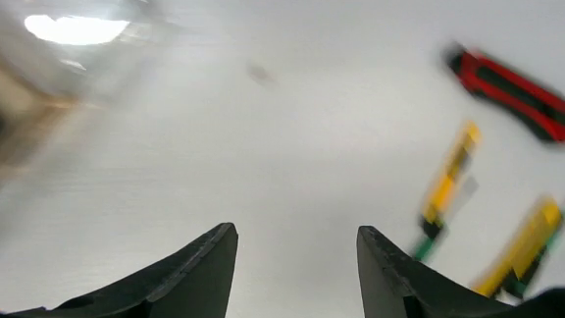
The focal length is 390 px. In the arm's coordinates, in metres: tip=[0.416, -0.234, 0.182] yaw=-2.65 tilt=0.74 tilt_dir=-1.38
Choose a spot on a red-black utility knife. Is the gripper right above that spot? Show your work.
Red-black utility knife: at (545, 113)
Spot straight below the gripper: (250, 175)
Error right in the image ~ 0.247 m
Error up in the image ~ 0.050 m
Image right, in the arm's axes = (cos(yaw), sin(yaw)) = (cos(-2.65), sin(-2.65)) = (-0.882, -0.472)
Image up, in the arm's axes = (-sin(yaw), cos(yaw)) = (0.472, -0.882)
Move = error right * image right + error up * image up = 0.247 * (-0.882, -0.472) + 0.050 * (0.472, -0.882) = (-0.194, -0.161) m
Target = tip + move = (0.416, -0.234) + (-0.194, -0.161) = (0.222, -0.395) m
Length of the move = sqrt((-0.194)**2 + (-0.161)**2) = 0.252 m
Lined up (within 0.02 m)? 0.252 >= 0.02, so no
